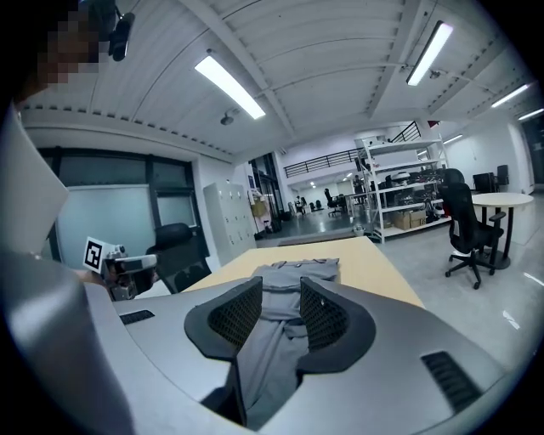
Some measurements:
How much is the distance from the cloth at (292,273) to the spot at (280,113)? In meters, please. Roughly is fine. I get 2.4m.
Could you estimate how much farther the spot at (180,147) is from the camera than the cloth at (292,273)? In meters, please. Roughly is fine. Estimated 1.3m.
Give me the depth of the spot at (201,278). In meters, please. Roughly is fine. Around 1.0m.
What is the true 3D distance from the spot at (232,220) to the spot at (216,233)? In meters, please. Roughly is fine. I'd say 0.4m.
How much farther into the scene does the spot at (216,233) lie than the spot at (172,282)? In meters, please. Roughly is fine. The spot at (216,233) is 1.7m farther back.
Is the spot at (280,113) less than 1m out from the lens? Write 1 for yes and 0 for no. 0
